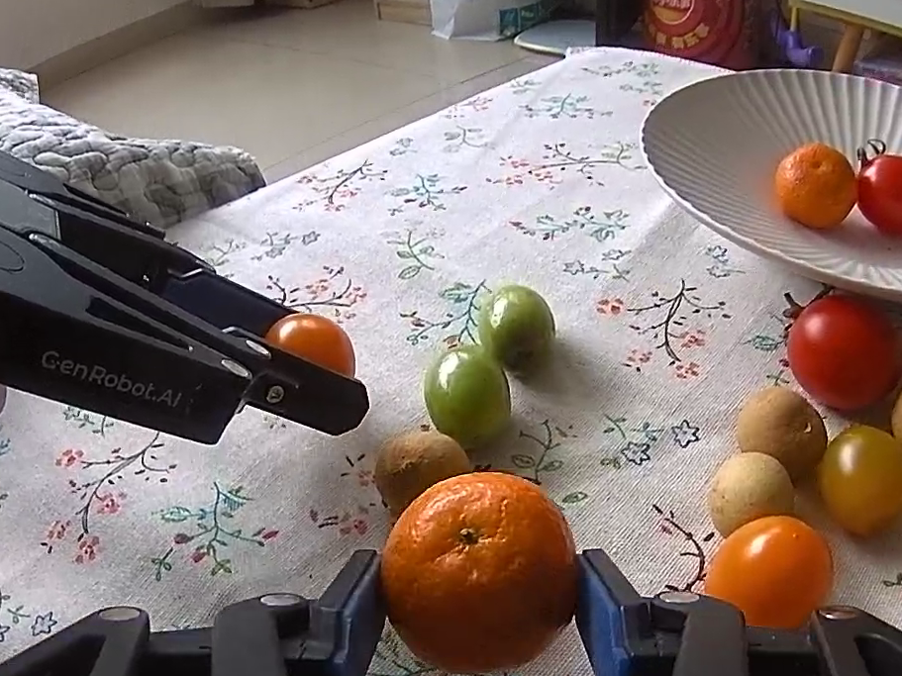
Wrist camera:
Suppose an object were set at the exact midpoint of the green fruit at (464,386) and the orange tomato at (772,564). Would it show up right of the green fruit at (464,386) in the image?
yes

Suppose two grippers wait at opposite side edges of the image. Which one, right or left, has the shorter reach to the orange tomato at (772,564)?
right

If the green fruit at (464,386) and the red tomato at (844,350) swapped places, on which side of the green fruit at (464,386) would the red tomato at (844,350) then be in the image, right or left?
left

If the image is split into two equal columns numbered 0 and 1 from the right, which holds the red tomato at (844,350), column 0 or column 1?
column 0

If the image is covered over from the top downward, is the green fruit at (464,386) hidden before the orange tomato at (772,564)?
yes

